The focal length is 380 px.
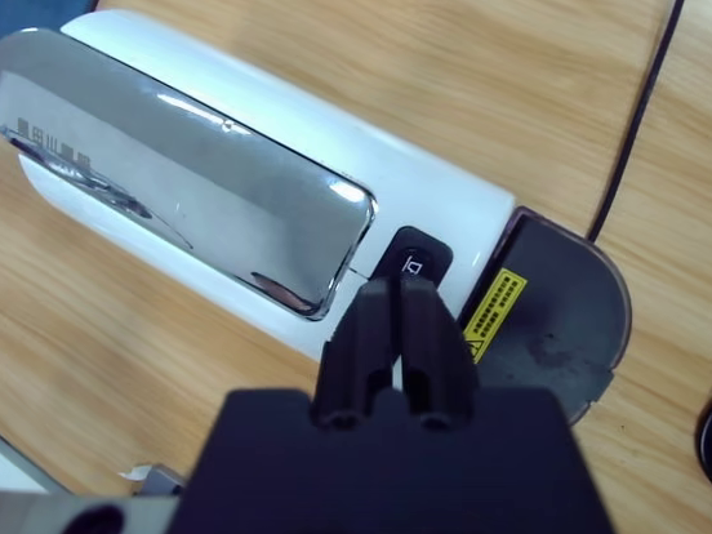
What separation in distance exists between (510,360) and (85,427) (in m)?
0.49

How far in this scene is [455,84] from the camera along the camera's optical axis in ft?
1.10

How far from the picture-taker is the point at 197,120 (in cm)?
14.8

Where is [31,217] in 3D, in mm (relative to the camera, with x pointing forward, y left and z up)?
(461, 362, 54)

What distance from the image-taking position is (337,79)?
0.36 m

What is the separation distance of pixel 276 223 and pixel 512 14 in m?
0.31

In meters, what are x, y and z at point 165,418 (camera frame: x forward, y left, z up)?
(0.421, 0.205, -0.164)

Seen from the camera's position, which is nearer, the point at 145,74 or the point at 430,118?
the point at 145,74

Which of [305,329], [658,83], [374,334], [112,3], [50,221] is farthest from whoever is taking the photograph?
[50,221]

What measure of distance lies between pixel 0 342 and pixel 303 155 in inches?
21.50

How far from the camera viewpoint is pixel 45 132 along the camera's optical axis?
16.3 centimetres

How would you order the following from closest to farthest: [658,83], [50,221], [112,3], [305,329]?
[305,329] < [658,83] < [112,3] < [50,221]

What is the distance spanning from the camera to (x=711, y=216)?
281 millimetres

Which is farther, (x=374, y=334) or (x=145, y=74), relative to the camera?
(x=145, y=74)

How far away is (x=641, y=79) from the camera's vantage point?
29.4 centimetres

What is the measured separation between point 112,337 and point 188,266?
35.0cm

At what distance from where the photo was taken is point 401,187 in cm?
13.1

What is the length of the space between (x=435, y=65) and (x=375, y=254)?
27.7 centimetres

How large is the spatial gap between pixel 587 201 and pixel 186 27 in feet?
1.33

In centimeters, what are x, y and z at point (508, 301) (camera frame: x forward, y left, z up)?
(16.5, -6.8, -1.5)

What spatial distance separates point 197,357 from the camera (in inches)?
16.09

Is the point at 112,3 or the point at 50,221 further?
the point at 50,221

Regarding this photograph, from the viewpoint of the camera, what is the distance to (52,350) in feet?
1.50
